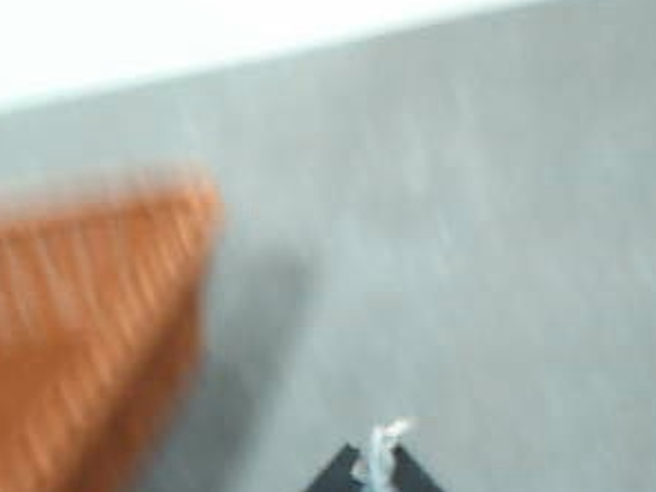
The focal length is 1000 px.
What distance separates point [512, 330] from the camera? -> 39.6 centimetres
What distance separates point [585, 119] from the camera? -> 54.7 centimetres
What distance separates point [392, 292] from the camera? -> 44.5 centimetres
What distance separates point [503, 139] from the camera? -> 55.3 centimetres
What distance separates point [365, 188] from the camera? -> 54.7 centimetres
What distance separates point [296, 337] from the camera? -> 43.6 centimetres
